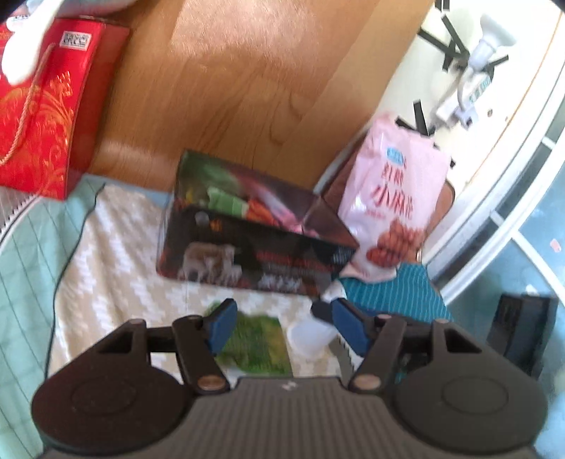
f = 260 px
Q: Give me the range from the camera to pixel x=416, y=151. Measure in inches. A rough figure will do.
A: The camera is 14 in from pixel x=416, y=151.
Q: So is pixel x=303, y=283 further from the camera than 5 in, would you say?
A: Yep.
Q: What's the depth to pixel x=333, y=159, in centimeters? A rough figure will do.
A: I'd estimate 41 cm.
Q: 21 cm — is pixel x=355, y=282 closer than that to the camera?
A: Nope.
